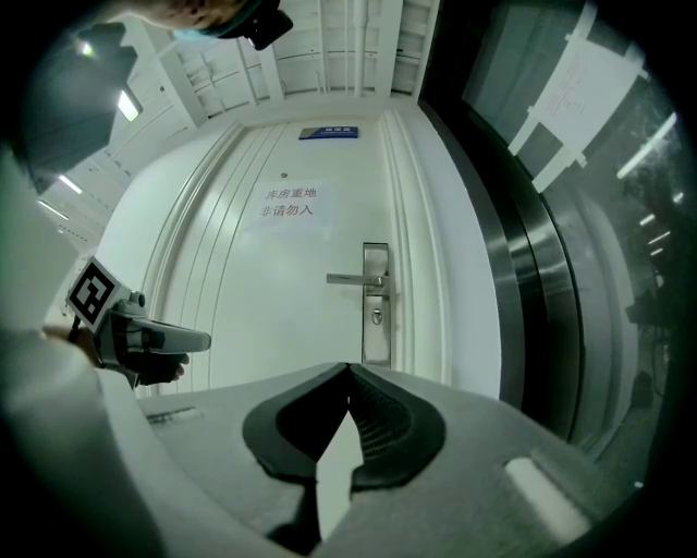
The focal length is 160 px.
Query: Work out which of the point at <380, 159> and the point at <220, 247> is closer to the camera.
Result: the point at <220, 247>
Query: Work out which of the point at <248, 280> and the point at <414, 328> is closer to the camera.
Result: the point at <414, 328>
Query: How far does the point at <223, 247> lie from the point of view of this shot?
Result: approximately 449 mm
Query: If I drew a straight line from the point at <248, 280> to the point at <269, 240>, how long would it be?
Result: approximately 133 mm
Query: Tell me if the point at <269, 240> is beyond 900 mm from the camera.
Result: no
Query: Estimate the camera's range to the point at <326, 268>.
Result: approximately 431 mm
